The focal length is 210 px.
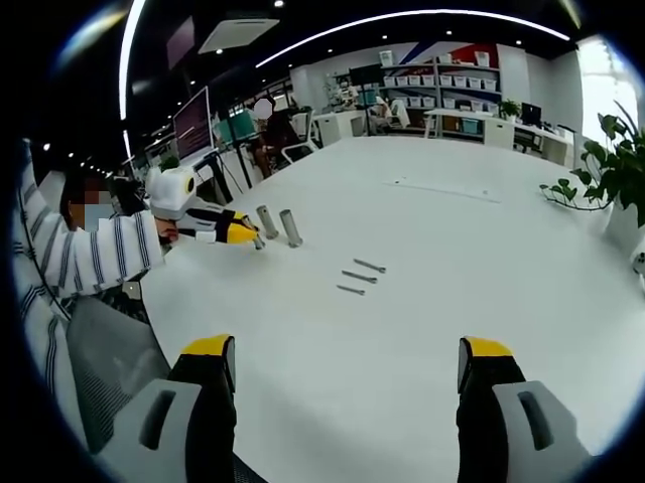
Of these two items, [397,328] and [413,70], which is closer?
[397,328]

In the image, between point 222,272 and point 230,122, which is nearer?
point 222,272

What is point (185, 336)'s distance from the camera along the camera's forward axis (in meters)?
0.243

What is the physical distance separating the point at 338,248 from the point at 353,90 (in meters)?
4.517

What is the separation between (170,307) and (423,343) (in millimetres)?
410

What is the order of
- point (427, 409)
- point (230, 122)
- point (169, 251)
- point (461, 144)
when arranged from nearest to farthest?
point (427, 409), point (169, 251), point (461, 144), point (230, 122)

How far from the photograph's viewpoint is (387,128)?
3736 mm

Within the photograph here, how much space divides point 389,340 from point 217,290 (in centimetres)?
27.8

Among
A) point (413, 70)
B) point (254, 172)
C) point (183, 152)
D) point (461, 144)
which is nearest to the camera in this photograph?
point (183, 152)

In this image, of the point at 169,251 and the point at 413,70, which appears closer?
the point at 169,251

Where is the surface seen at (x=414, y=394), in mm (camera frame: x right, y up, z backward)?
(72, -137, -151)

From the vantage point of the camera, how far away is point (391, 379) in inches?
6.67

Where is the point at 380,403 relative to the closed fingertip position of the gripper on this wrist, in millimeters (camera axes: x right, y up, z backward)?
(37, -81, -28)

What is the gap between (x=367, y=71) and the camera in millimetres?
2828

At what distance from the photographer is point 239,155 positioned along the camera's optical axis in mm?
1665

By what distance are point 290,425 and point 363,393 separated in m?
0.077

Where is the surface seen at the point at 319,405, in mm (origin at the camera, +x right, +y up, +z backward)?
(-15, -150, -161)

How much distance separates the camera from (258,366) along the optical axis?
20.1cm

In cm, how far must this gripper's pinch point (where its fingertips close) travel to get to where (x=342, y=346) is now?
9.5

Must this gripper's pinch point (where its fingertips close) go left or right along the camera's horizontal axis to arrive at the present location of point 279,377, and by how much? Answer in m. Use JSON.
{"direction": "left", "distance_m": 0.063}

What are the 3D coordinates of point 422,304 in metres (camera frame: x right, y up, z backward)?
(0.102, -0.068, -0.230)

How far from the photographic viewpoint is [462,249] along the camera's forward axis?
28.3 centimetres

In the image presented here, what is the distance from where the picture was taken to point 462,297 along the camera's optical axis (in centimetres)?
22.2

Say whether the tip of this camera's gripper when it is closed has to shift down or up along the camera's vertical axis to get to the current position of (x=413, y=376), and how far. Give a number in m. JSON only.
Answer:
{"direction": "down", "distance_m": 0.063}

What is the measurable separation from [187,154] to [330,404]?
0.937 meters

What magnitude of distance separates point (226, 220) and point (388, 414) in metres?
0.327

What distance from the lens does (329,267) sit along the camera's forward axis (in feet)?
1.017
